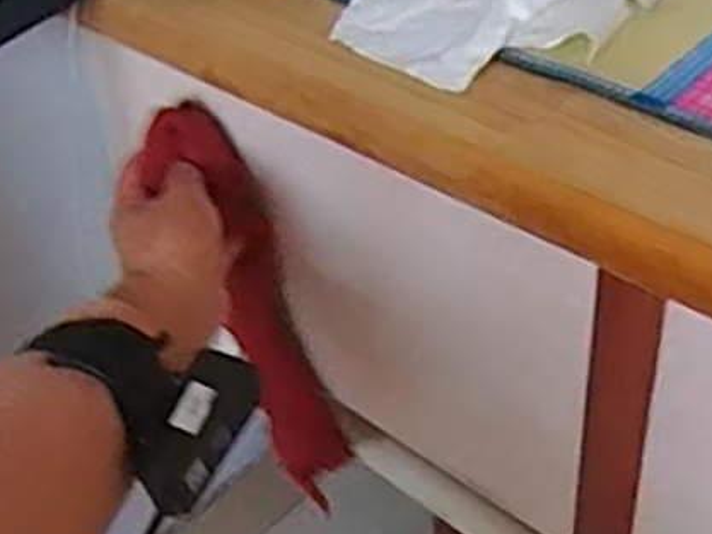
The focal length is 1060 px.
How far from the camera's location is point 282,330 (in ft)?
2.348

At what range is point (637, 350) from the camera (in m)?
0.501

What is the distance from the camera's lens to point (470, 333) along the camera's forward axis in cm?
73.1

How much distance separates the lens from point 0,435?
40.9cm

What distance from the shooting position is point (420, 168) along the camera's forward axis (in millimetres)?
504

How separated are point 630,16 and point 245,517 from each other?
770 millimetres

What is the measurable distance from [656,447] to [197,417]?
0.752 ft

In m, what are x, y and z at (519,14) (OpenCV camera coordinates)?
(0.085, -0.132, 0.542)

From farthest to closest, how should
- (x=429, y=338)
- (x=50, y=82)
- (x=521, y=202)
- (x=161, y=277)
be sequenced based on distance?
(x=429, y=338), (x=50, y=82), (x=161, y=277), (x=521, y=202)

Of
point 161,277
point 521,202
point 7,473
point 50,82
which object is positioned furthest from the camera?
point 50,82

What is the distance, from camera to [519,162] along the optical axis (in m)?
0.464

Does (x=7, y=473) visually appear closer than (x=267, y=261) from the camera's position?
Yes

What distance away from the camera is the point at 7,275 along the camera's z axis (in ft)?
2.330

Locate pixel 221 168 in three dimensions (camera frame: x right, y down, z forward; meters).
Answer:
(-0.082, -0.061, 0.647)

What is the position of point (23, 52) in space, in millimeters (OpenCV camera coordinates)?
(-202, -131, 647)

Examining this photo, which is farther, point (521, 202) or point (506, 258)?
point (506, 258)

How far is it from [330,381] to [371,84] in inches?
10.61

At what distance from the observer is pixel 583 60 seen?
51.8 centimetres

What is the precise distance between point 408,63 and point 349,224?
19.2 cm

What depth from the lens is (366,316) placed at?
2.401 ft

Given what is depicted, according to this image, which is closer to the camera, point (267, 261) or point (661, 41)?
point (661, 41)

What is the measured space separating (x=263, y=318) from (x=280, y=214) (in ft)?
0.226

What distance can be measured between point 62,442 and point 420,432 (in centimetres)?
37.1
